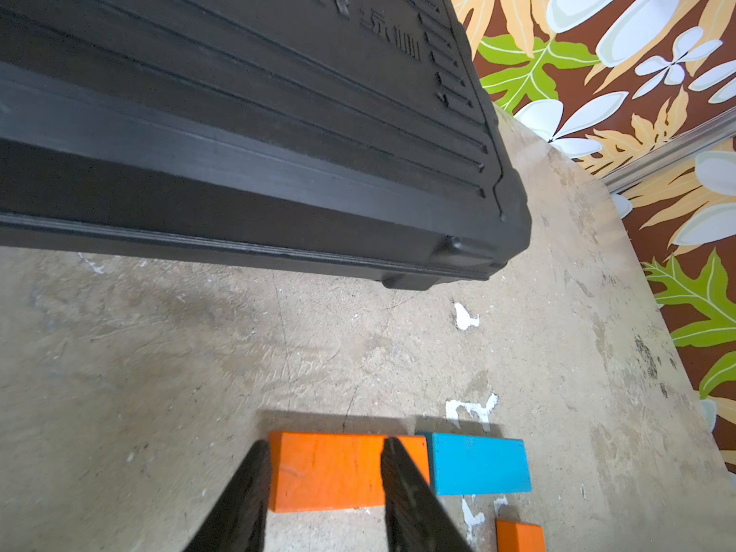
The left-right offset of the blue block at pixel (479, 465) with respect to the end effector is 3.5 in to the right.
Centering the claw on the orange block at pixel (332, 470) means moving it 0.0 in to the right and 2.0 in down.
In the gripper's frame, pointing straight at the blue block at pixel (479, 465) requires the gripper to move down.
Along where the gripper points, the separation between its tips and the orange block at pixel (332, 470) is 1.2 in.
